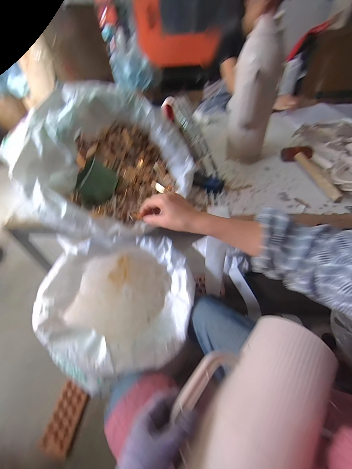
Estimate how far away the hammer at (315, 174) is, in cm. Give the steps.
Edges: (283, 148), (342, 197)
Actual size across the line of sight ≈ 23.8 cm
Size in pixels = √((342 − 283)² + (197 − 148)²) = 77 px
Focal length ≈ 190 px
Distance = focal length × actual size / size in pixels = 190 × 23.8 / 77 = 58.7 cm
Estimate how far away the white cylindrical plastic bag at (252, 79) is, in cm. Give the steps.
Edges: (272, 14), (236, 160)
Actual size across the line of sight ≈ 48.2 cm
Size in pixels = √((272 − 236)² + (160 − 14)²) = 150 px
Distance = focal length × actual size / size in pixels = 190 × 48.2 / 150 = 61.1 cm
